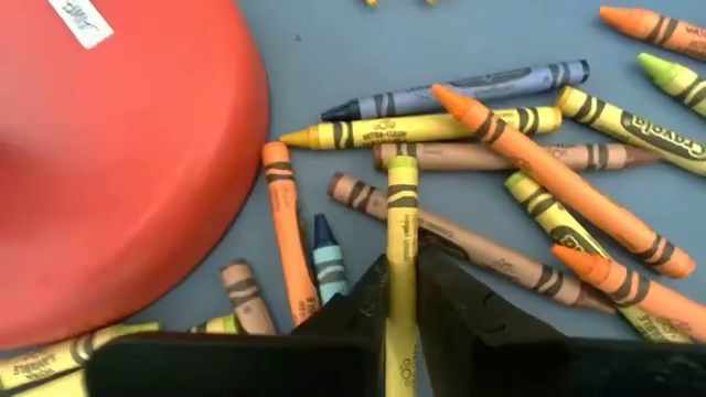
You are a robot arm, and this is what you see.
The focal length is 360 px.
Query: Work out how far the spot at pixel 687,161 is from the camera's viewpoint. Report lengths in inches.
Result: around 4.4 inches
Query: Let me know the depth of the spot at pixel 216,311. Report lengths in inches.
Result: around 4.3 inches
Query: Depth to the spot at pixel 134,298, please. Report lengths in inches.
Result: around 3.9 inches
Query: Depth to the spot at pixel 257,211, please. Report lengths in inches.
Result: around 4.6 inches
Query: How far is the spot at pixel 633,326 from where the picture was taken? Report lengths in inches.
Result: around 4.1 inches
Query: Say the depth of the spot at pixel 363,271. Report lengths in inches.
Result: around 4.4 inches
